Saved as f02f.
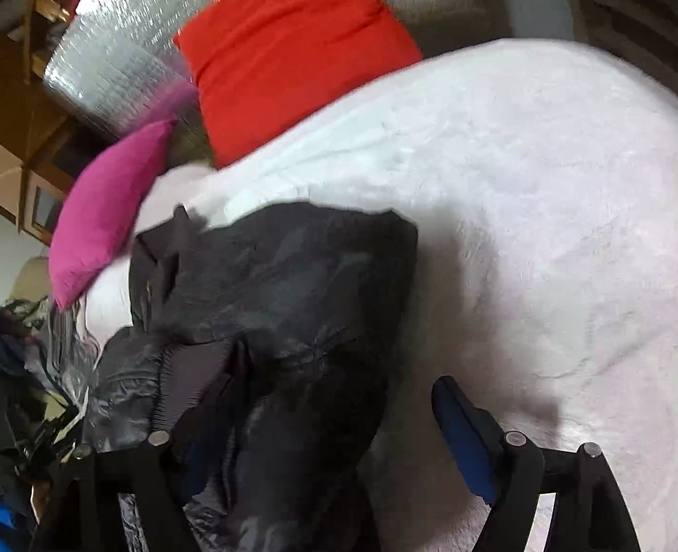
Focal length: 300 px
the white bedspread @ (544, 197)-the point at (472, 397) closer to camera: the point at (472, 397)
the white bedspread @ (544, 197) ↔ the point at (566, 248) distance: 36 mm
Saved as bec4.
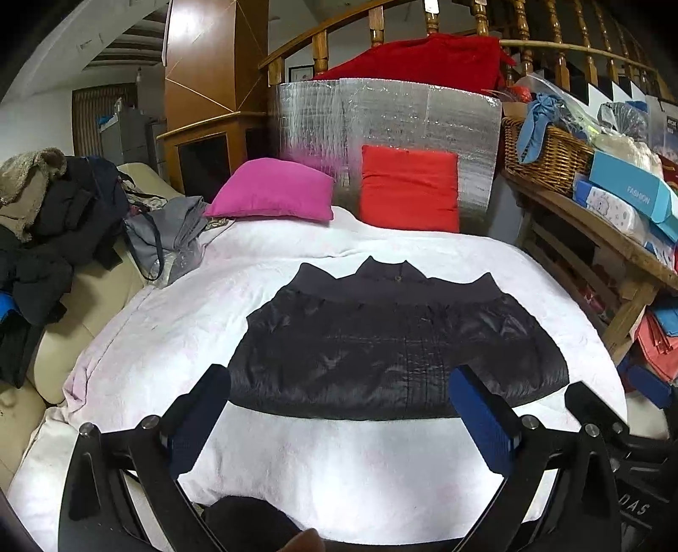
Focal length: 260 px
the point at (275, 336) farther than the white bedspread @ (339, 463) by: 125 mm
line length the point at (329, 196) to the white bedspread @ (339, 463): 752 mm
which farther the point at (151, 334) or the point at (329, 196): the point at (329, 196)
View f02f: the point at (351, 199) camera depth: 220 mm
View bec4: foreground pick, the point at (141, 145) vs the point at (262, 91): the point at (262, 91)
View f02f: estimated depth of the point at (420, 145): 213 mm
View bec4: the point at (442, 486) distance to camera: 229 mm
